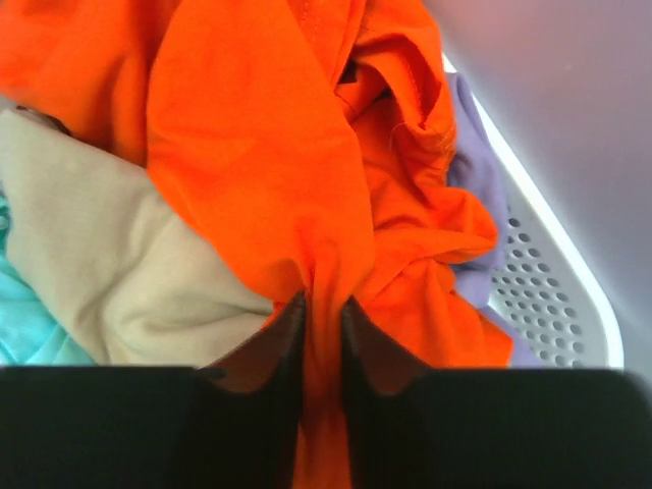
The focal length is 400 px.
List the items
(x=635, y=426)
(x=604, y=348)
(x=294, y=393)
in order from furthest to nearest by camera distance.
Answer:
(x=604, y=348) > (x=294, y=393) > (x=635, y=426)

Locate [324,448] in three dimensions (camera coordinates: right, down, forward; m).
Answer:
(-0.001, 0.057, 0.113)

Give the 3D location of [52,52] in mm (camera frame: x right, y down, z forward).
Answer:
(-99, -71, 143)

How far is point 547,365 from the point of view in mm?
277

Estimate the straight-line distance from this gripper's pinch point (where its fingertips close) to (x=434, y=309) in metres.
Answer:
0.045

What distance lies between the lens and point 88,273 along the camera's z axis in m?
0.159

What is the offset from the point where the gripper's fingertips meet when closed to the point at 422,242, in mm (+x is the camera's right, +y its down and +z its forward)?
(40, -22, 13)

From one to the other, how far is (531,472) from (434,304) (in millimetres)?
133

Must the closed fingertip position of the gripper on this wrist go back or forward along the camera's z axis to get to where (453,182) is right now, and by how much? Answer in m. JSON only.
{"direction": "forward", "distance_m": 0.071}

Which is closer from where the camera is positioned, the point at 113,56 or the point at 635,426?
the point at 635,426

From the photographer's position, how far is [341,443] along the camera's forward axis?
0.375 feet

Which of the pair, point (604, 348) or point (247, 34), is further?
point (604, 348)

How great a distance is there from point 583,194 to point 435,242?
0.104 metres

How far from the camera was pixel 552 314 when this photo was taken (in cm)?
26.0

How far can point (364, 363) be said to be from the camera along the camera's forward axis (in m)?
0.083

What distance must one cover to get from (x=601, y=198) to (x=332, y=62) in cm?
15.2

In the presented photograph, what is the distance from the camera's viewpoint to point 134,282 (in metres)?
0.159

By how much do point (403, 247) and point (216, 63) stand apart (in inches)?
3.85

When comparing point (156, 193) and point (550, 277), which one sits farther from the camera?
point (550, 277)

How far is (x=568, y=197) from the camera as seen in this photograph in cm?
21.7

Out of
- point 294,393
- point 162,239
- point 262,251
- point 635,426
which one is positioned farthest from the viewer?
point 162,239

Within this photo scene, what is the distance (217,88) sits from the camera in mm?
145

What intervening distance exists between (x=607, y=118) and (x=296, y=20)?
0.139 m

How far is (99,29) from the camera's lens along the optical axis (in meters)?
0.138

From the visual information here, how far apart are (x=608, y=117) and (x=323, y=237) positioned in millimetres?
141

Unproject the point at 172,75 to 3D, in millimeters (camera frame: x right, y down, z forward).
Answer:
(-55, -62, 143)

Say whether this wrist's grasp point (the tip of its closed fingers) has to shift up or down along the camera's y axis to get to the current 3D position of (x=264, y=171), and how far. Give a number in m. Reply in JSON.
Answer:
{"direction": "up", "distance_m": 0.047}
